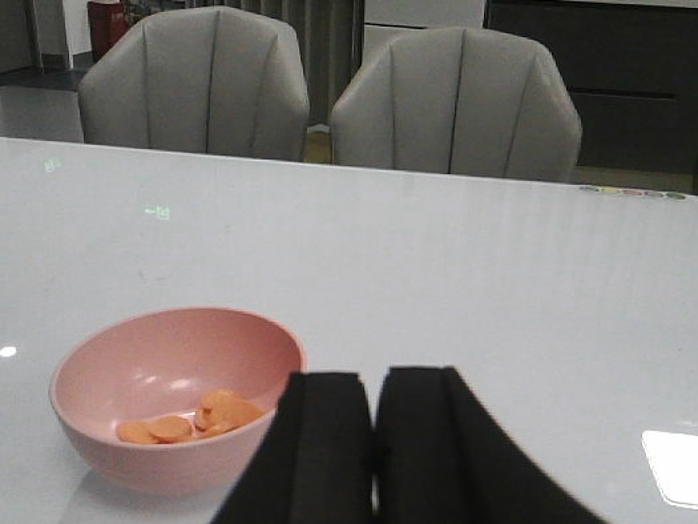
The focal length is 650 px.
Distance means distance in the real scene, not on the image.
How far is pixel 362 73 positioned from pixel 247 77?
26.3cm

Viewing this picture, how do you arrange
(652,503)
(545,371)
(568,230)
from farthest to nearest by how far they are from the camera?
(568,230) > (545,371) > (652,503)

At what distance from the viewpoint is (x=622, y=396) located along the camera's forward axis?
1.498ft

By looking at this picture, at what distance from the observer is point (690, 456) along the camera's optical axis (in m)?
0.403

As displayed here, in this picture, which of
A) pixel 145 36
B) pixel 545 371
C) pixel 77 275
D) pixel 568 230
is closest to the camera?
pixel 545 371

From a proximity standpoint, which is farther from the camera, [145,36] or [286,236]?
[145,36]

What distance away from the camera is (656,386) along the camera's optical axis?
47.0 centimetres

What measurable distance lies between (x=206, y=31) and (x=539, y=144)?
2.489ft

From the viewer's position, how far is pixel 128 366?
0.408 meters

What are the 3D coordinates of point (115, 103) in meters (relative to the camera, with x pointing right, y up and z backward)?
(-0.494, 0.336, -1.388)

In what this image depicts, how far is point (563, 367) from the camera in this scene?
48.7 centimetres

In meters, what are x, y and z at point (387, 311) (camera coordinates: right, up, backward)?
(0.032, -0.042, -0.551)

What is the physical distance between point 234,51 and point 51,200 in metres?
0.772

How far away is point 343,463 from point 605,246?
672 mm

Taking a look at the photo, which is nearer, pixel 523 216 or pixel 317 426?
pixel 317 426

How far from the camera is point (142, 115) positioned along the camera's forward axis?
1.431 meters

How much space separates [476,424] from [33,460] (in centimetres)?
35.3

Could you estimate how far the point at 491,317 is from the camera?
0.552 meters

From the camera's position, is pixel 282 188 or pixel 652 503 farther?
pixel 282 188

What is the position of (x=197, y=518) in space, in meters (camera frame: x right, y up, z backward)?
(-0.077, -0.131, -0.343)

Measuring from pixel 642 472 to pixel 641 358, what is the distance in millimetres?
135

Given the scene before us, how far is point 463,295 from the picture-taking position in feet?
1.920

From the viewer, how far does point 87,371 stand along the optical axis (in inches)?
15.50
